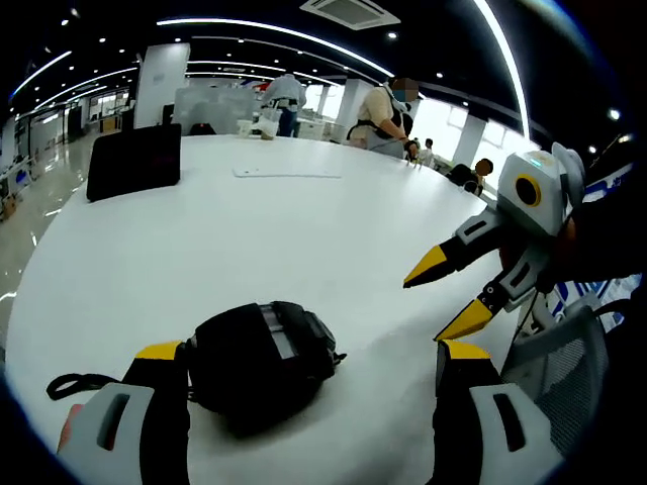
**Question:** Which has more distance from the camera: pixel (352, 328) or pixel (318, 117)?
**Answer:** pixel (318, 117)

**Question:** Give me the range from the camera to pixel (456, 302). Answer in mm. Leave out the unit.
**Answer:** 270

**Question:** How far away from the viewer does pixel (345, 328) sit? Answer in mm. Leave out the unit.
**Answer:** 202

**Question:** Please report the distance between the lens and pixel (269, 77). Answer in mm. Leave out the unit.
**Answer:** 4911

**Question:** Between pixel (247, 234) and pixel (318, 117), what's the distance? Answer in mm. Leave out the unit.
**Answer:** 6380

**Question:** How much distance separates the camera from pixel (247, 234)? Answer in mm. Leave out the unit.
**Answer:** 285

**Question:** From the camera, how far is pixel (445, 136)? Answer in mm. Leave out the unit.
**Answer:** 4303

